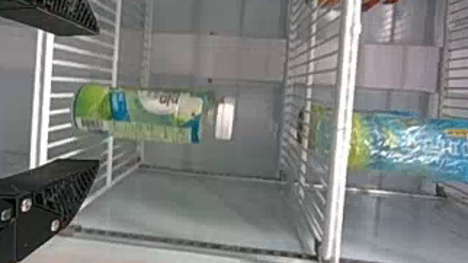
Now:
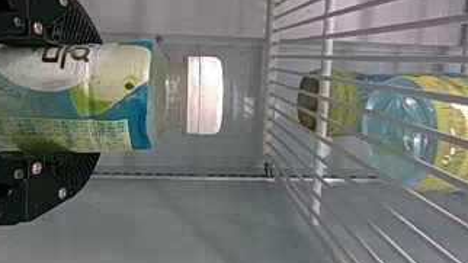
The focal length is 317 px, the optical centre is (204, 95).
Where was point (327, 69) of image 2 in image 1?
[308, 105]
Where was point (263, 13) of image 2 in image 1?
[282, 65]
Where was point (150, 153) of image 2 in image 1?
[199, 159]
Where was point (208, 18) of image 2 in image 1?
[243, 67]
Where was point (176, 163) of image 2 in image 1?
[217, 167]
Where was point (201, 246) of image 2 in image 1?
[227, 209]
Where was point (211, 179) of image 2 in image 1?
[241, 179]
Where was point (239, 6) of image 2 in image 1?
[265, 60]
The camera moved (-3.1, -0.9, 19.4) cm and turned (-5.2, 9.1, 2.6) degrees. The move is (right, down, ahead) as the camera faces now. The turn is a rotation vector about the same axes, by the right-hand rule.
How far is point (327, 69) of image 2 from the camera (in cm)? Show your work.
Match in image 1: (308, 105)
Lens distortion: small
Without the rotation = (308, 105) rotated by (5.2, -9.1, -2.6) degrees = (254, 73)
Parallax in x = 254 − 327 = -73 px
Pixels from centre = 254 − 204 = 50 px
Depth = (focal length × move right − pixels from centre × move ahead) ÷ parallax = (317 × (-3.1) − 50 × 19.4) ÷ (-73) = (-982.7 − 970) ÷ (-73) = -1952.7 ÷ (-73) = 26.7 cm
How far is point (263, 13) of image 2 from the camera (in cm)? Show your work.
Match in image 1: (282, 65)
Lens distortion: small
Without the rotation = (282, 65) rotated by (5.2, -9.1, -2.6) degrees = (229, 34)
Parallax in x = 229 − 263 = -34 px
Pixels from centre = 229 − 204 = 25 px
Depth = (focal length × move right − pixels from centre × move ahead) ÷ parallax = (317 × (-3.1) − 25 × 19.4) ÷ (-34) = (-982.7 − 485) ÷ (-34) = -1467.7 ÷ (-34) = 43.2 cm
